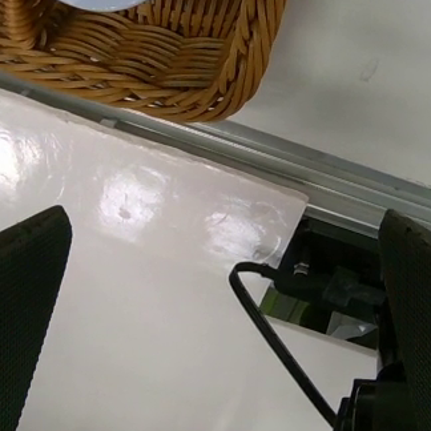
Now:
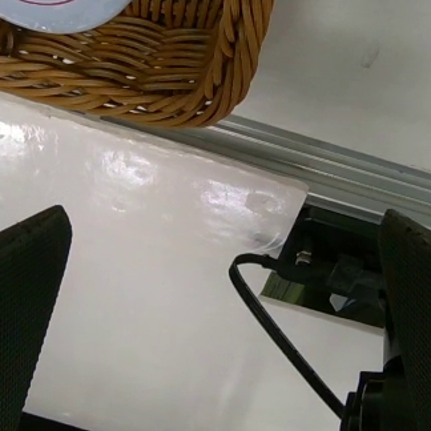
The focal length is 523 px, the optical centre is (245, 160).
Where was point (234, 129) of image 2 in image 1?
[241, 142]
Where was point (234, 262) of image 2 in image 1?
[234, 269]
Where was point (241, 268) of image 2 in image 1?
[241, 275]
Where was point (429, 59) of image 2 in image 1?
[422, 73]
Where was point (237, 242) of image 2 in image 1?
[237, 254]
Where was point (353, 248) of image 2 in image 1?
[349, 261]
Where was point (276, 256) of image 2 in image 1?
[275, 266]
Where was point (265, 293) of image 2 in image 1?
[265, 309]
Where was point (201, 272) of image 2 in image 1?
[200, 285]
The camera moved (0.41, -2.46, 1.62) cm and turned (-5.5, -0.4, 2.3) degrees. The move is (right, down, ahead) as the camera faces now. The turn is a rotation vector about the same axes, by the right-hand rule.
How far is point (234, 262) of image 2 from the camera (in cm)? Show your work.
In image 1: (234, 269)
Lens distortion: small
With the camera's turn undone = (234, 269) rotated by (5.5, 0.4, -2.3) degrees = (241, 218)
Disparity in y = 218 − 262 = -44 px
Pixels from centre = 218 − 160 = 58 px
Depth = (focal length × move down − pixels from centre × move ahead) ÷ disparity = (523 × (-2.46) − 58 × 1.62) ÷ (-44) = (-1286.58 − 93.96) ÷ (-44) = -1380.54 ÷ (-44) = 31.4 cm
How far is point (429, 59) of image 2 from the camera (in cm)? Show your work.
In image 1: (422, 73)
Lens distortion: small
With the camera's turn undone = (422, 73) rotated by (5.5, 0.4, -2.3) degrees = (425, 13)
Disparity in y = 13 − 59 = -46 px
Pixels from centre = 13 − 160 = -147 px
Depth = (focal length × move down − pixels from centre × move ahead) ÷ disparity = (523 × (-2.46) − (-147) × 1.62) ÷ (-46) = (-1286.58 − (-238.14)) ÷ (-46) = -1048.44 ÷ (-46) = 22.8 cm
